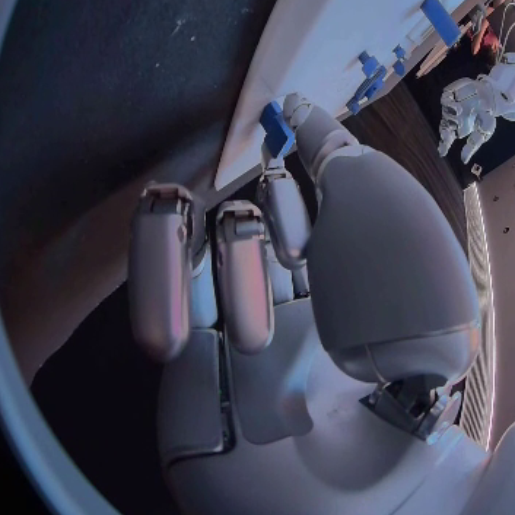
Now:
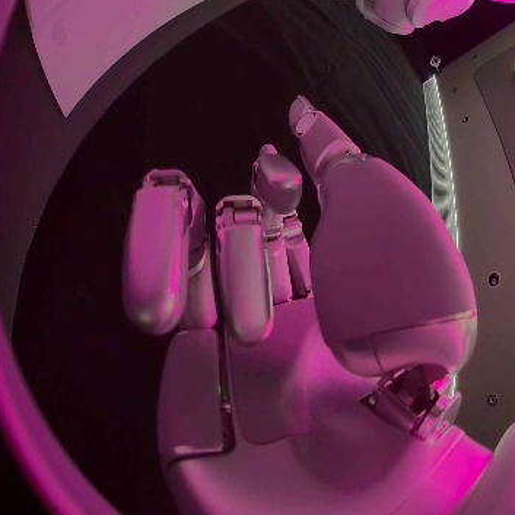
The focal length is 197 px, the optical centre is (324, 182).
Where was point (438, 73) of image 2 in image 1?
[479, 181]
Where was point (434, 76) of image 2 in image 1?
[474, 183]
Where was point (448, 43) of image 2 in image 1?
[490, 151]
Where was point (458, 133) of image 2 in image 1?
[499, 243]
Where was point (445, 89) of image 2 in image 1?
[486, 198]
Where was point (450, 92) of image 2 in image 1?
[490, 201]
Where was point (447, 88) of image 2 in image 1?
[487, 197]
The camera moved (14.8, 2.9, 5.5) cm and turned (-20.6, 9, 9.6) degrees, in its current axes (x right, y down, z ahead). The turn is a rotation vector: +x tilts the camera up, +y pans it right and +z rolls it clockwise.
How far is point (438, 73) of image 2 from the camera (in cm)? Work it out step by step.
In image 1: (479, 181)
Lens distortion: too large to triangulate
Estimated depth ≈ 265.5 cm
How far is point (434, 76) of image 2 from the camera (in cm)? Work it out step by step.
In image 1: (474, 183)
Lens distortion: too large to triangulate
Estimated depth ≈ 270.3 cm
